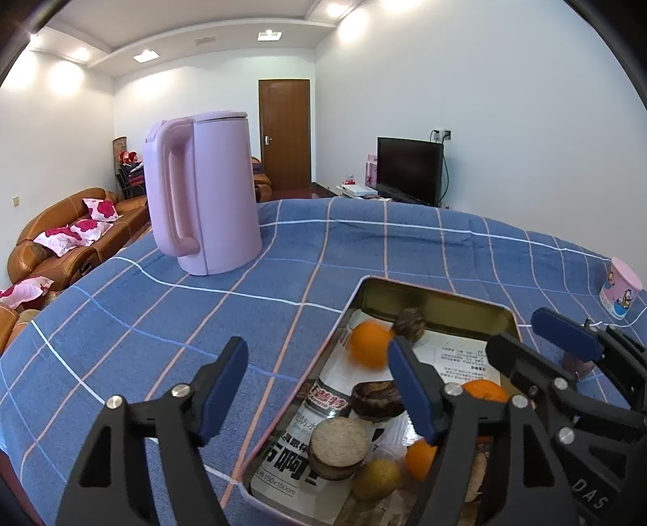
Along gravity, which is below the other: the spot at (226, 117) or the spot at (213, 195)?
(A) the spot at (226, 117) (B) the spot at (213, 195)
B
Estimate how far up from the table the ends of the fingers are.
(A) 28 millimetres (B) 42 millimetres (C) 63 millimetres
C
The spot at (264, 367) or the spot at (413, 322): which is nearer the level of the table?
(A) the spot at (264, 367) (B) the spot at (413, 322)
A
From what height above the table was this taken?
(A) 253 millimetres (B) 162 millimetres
B
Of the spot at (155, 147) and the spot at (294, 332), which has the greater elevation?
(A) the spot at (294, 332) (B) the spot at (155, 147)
B
